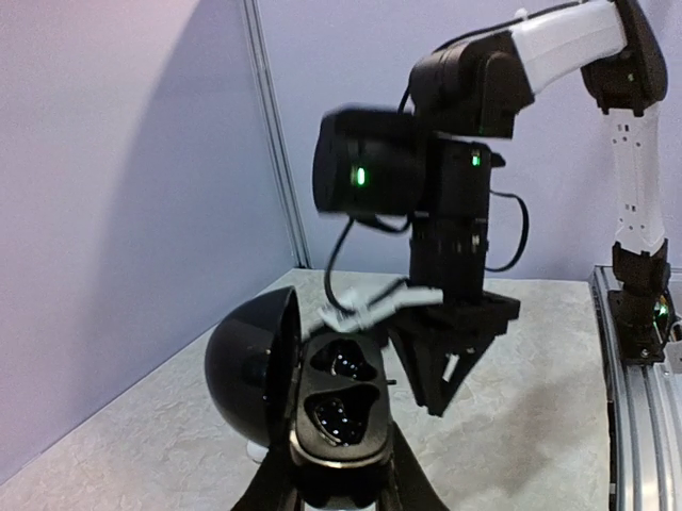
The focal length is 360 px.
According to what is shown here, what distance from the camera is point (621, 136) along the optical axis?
31.2 cm

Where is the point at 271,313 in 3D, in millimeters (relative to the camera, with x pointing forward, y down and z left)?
(83, 15, 16)

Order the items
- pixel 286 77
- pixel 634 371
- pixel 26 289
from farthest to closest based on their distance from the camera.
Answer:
pixel 286 77 > pixel 26 289 > pixel 634 371

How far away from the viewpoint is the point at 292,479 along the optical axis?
0.209 ft

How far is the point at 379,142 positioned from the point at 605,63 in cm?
29.6

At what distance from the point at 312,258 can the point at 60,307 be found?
2.175ft

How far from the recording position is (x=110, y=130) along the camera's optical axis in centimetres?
52.5

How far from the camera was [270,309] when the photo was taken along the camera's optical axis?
0.278 ft

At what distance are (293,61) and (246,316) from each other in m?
0.866

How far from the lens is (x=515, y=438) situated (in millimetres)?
332

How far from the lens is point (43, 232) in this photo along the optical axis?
435mm

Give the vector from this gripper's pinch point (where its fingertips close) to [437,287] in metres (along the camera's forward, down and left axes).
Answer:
(0.148, -0.027, -0.067)

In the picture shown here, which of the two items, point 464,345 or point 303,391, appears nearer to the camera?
point 303,391

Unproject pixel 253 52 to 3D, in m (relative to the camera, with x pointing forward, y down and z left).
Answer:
(0.815, -0.504, 0.217)

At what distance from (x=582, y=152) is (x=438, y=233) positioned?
21.25 inches

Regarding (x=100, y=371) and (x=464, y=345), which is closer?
(x=464, y=345)

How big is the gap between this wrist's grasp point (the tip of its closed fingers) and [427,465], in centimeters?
31.1

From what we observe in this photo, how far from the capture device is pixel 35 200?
0.422m

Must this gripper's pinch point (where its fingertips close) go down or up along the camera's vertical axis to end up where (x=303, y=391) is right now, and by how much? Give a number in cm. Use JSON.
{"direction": "up", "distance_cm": 2.3}

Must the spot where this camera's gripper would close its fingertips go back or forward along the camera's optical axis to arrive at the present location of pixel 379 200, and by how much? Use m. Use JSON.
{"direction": "forward", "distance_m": 0.123}

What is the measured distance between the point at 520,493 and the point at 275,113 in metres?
0.907

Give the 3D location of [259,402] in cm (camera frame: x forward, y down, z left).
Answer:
(6.8, 3.1, 1.6)

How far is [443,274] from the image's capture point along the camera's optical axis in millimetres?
238

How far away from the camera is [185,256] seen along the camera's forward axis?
26.99 inches

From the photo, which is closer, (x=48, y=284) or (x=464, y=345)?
(x=464, y=345)

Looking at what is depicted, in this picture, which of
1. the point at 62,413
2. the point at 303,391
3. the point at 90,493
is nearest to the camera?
the point at 303,391

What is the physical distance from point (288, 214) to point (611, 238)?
0.777m
